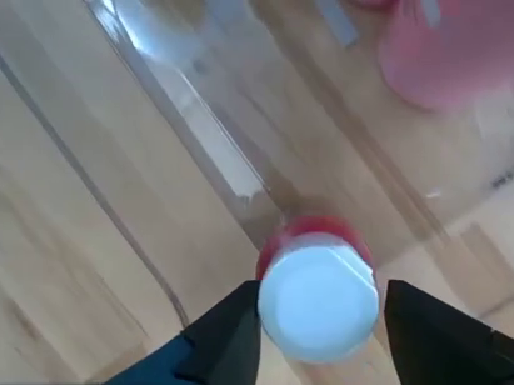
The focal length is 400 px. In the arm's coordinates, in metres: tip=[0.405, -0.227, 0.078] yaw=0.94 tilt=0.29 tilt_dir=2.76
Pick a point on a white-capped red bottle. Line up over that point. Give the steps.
White-capped red bottle: pixel (317, 294)
Spot straight below the gripper: (327, 295)
Gap right in the image ≈ -0.003 m
Gap up in the image ≈ 0.005 m
Image right, in the arm's axes = (cos(yaw), sin(yaw)) = (cos(0.94), sin(0.94)) = (0.590, 0.808)
Image up, in the arm's axes = (-sin(yaw), cos(yaw)) = (-0.808, 0.590)
Move = gap right × image right + gap up × image up = -0.003 × (0.590, 0.808) + 0.005 × (-0.808, 0.590) = (-0.006, 0.001) m
New position = tip + move = (0.405, -0.227) + (-0.006, 0.001) = (0.399, -0.226) m
Length of the move = √((-0.006)² + 0.001²) = 0.006 m
Lined up to begin with (within 0.02 m)? 0.006 < 0.02, so yes
